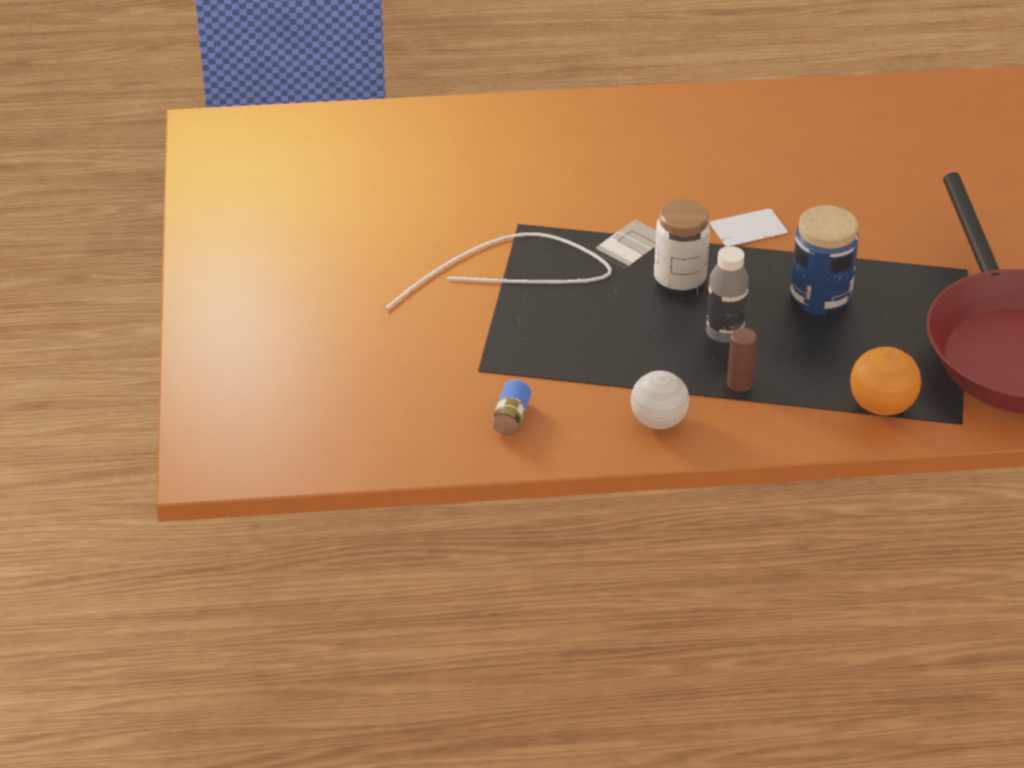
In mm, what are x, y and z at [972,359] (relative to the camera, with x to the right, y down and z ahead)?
(548, -29, 2822)

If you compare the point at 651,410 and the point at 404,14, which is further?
the point at 404,14

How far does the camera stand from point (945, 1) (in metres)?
5.058

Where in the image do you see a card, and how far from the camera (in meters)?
[748, 227], 3.022 meters

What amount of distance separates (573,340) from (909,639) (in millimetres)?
1072

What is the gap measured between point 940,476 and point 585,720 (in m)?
0.804

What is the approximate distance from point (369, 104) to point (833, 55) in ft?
6.224

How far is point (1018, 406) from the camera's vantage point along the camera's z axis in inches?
107.80

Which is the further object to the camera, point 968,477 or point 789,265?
point 968,477

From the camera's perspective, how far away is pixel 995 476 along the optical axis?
12.935ft

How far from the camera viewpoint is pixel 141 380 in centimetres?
412.3

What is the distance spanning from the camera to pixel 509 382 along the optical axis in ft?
9.030

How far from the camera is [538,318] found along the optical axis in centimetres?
288.5

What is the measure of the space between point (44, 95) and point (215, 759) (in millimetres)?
1799

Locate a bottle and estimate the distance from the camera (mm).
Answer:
(727, 295), 2804 mm

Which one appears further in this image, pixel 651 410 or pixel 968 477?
pixel 968 477

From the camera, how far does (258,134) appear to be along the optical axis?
318.1 centimetres

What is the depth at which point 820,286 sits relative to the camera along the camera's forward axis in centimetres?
285.4

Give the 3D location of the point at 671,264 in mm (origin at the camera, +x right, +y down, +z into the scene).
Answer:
(193, -145, 2876)
